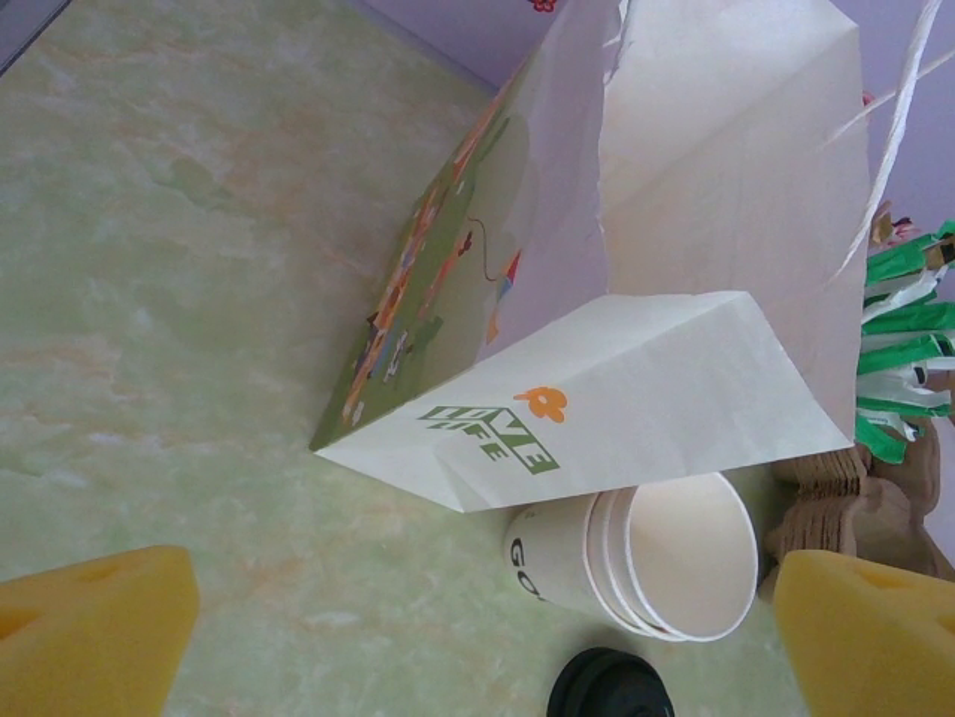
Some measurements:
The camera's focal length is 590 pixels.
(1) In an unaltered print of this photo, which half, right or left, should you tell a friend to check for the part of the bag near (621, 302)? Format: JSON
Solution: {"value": "right"}
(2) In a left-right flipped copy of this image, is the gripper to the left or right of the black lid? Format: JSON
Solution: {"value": "right"}
